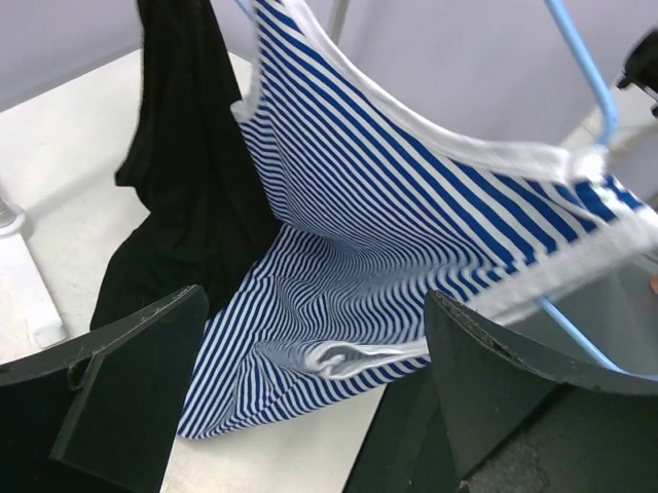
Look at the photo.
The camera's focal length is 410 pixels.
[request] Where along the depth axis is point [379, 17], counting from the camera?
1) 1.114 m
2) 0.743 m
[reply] 2
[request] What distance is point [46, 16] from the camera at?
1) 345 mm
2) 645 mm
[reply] 2
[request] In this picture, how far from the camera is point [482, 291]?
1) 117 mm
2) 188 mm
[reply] 2
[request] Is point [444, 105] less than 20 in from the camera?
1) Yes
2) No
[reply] 2
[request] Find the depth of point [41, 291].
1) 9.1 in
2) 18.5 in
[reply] 2
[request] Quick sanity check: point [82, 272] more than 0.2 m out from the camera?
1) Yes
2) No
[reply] 1
